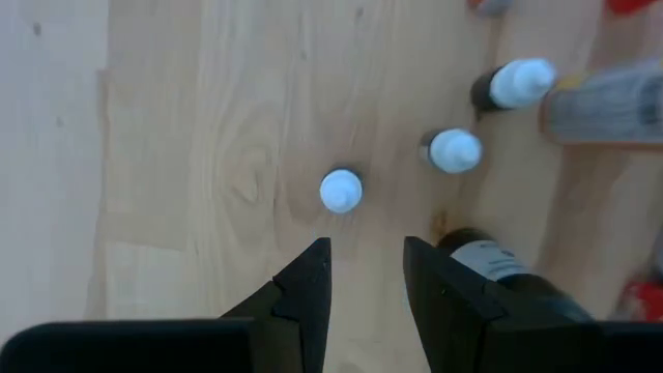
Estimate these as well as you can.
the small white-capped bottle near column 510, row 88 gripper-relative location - 2.2 in to the right; 1.9 in up; 1.4 in forward.
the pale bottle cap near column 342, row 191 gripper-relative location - 0.3 in to the left; 0.2 in up; 1.5 in forward.
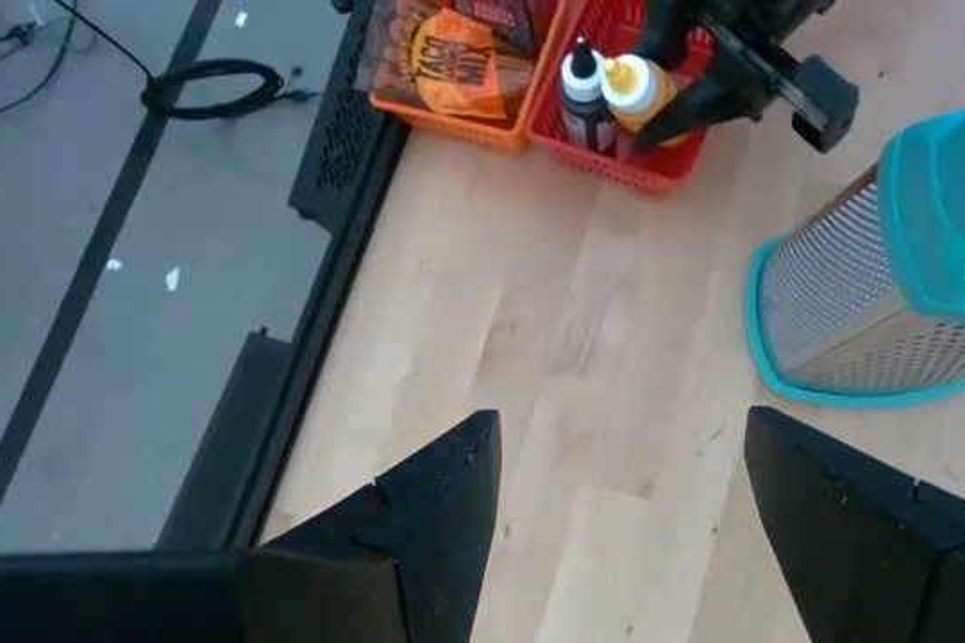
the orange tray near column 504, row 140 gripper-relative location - 2.1 in to the left; 1.6 in up; 12.4 in forward.
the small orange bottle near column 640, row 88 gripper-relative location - 1.2 in to the right; 2.8 in up; 10.3 in forward.
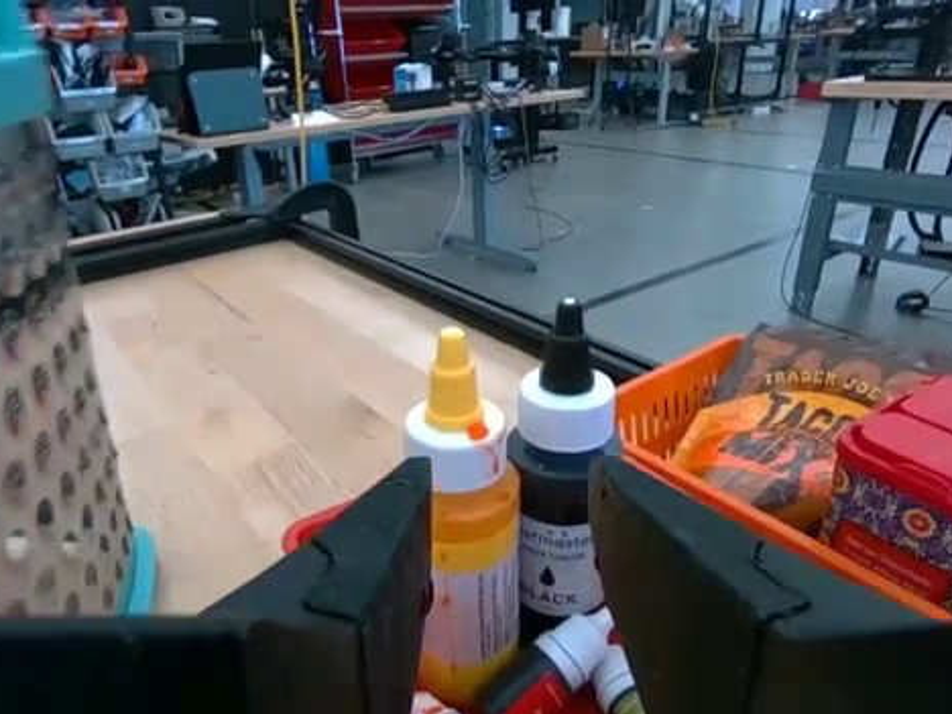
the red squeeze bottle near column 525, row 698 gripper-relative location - 0.5 in to the right; 3.7 in down; 1.6 in forward.
